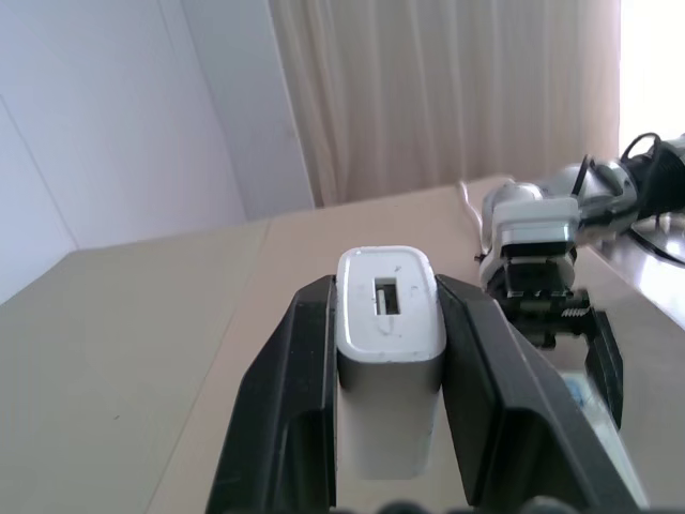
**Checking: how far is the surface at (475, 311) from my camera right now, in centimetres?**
7.5 cm

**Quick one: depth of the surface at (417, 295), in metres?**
0.089 m

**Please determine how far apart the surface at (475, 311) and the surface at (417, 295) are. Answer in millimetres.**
17 mm

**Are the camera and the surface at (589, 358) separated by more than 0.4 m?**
No

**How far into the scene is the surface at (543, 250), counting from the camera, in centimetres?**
27.7 cm

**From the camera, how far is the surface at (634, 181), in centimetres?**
34.8 cm

